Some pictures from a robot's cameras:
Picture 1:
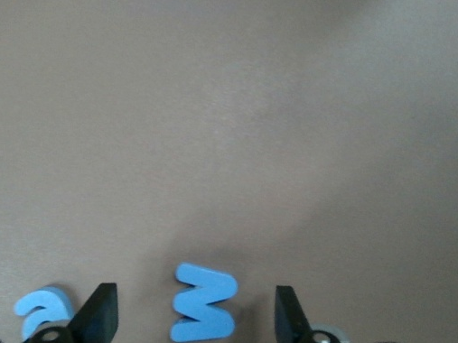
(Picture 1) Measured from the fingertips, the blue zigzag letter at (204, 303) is 0.013 meters away.
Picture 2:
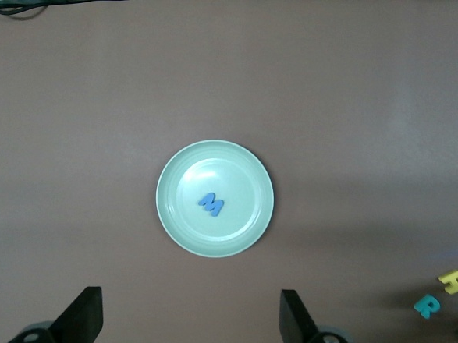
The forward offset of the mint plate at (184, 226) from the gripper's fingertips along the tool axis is 0.371 meters.
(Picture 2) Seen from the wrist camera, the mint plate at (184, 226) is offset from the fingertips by 0.037 meters to the left.
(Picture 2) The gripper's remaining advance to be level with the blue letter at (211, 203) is 0.365 meters.
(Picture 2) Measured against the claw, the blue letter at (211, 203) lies right.
